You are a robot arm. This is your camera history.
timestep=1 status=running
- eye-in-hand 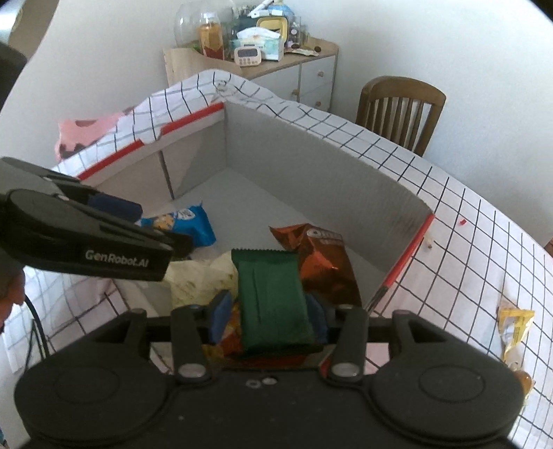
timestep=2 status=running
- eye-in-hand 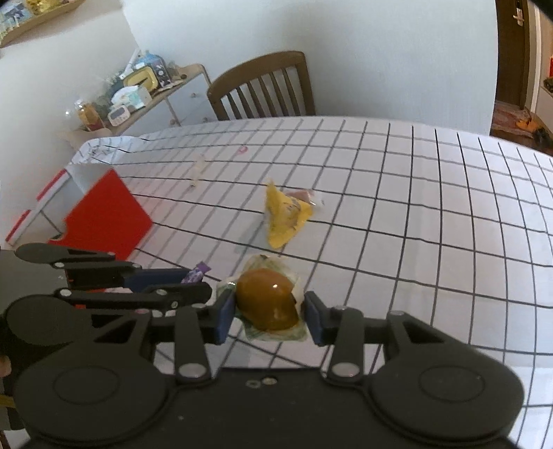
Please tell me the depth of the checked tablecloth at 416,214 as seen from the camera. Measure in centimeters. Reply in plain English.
24.6 centimetres.
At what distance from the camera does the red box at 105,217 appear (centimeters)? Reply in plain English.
27.6 centimetres from the camera.
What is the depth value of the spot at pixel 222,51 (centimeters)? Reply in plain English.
Depth: 96.6 centimetres.
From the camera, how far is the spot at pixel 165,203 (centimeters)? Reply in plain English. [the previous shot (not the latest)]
Around 32.7 centimetres.
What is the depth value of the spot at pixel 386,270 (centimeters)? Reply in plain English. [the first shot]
The spot at pixel 386,270 sits about 26.4 centimetres away.
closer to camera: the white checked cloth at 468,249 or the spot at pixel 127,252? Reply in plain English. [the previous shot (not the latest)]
Pretty sure it's the spot at pixel 127,252.
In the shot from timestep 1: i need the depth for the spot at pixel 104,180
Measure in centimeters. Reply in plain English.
Its depth is about 23.3 centimetres.
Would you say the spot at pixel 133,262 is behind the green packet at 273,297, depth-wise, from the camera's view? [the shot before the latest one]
no
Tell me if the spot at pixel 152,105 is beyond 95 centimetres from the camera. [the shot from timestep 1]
no
